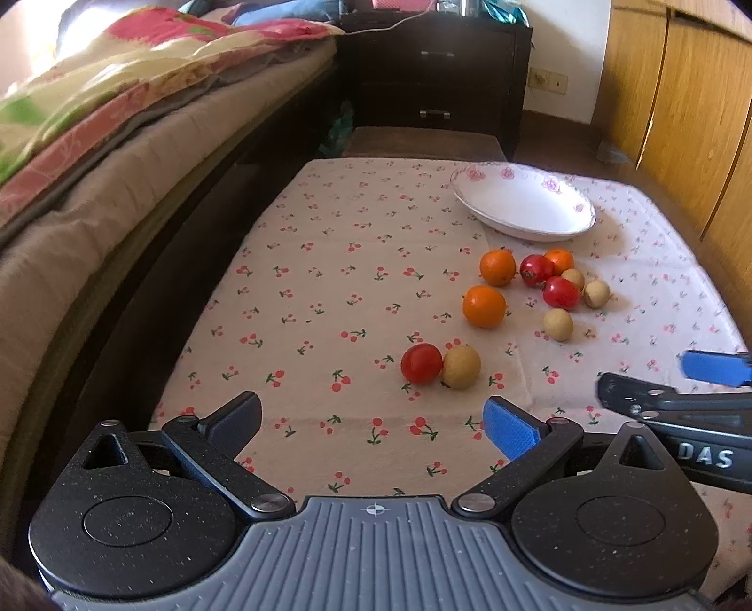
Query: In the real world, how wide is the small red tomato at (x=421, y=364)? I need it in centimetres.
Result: 3.0 cm.
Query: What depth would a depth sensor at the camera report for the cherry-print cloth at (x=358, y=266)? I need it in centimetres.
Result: 33.5 cm.
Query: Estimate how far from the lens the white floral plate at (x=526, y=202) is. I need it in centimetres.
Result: 41.8 cm.
